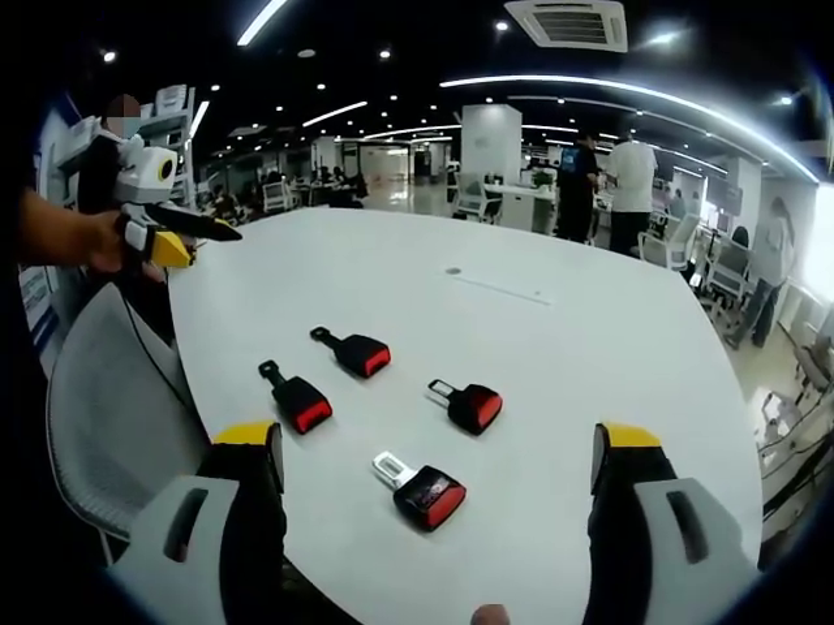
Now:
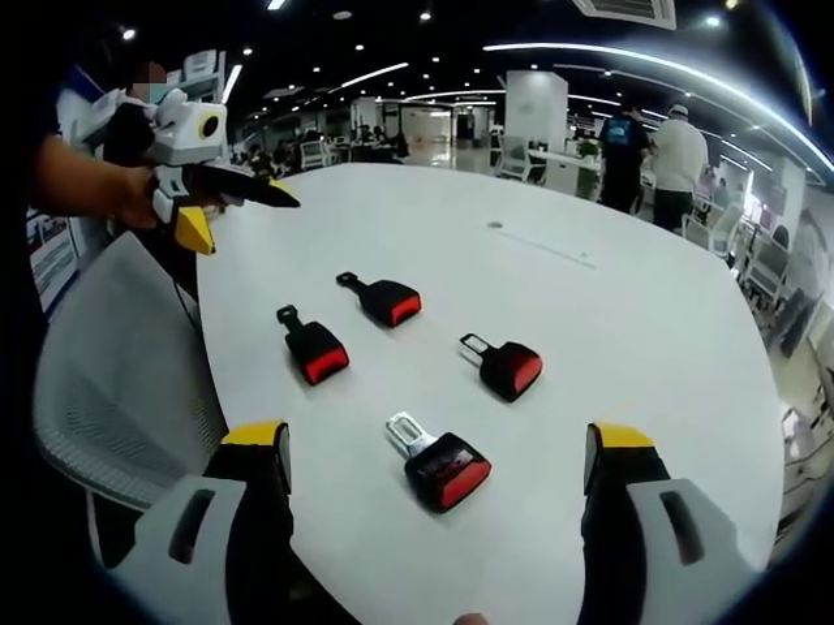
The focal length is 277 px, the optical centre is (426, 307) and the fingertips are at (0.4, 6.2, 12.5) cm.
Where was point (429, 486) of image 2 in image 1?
[416, 512]
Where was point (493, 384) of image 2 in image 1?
[460, 422]
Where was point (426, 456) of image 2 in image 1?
[410, 486]
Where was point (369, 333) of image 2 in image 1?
[346, 385]
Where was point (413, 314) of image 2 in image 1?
[384, 365]
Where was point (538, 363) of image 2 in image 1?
[499, 401]
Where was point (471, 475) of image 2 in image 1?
[449, 499]
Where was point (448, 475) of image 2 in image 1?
[431, 500]
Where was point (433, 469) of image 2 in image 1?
[418, 496]
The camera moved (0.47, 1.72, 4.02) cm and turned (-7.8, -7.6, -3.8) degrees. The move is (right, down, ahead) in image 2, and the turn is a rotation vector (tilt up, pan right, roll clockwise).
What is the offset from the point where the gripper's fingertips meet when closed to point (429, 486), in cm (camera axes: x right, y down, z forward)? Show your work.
In image 1: (416, 512)
Lens distortion: too large to triangulate
Estimated depth ≈ 15.7 cm
Right of the camera ≈ 0.2 cm
Down from the camera ≈ 12.0 cm
From the fingertips = (right, down, depth) - fingertips = (0.2, 12.0, 15.7) - (0.4, 6.2, 12.5) = (-0.2, 5.8, 3.2) cm
Is that point where the fingertips would close? no
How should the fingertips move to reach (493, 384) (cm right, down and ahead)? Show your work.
In image 1: (460, 422)
Lens distortion: small
With the camera's turn undone = (460, 422) rotated by (7.8, 7.6, 3.8) degrees = (489, 385)
Shift in x = 489 - 493 = -4 px, too small to triangulate
Estimated depth ≈ 24.8 cm
Right of the camera ≈ 6.3 cm
Down from the camera ≈ 7.3 cm
From the fingertips = (right, down, depth) - fingertips = (6.3, 7.3, 24.8) - (0.4, 6.2, 12.5) = (5.9, 1.1, 12.3) cm
Is that point where the fingertips would close? no
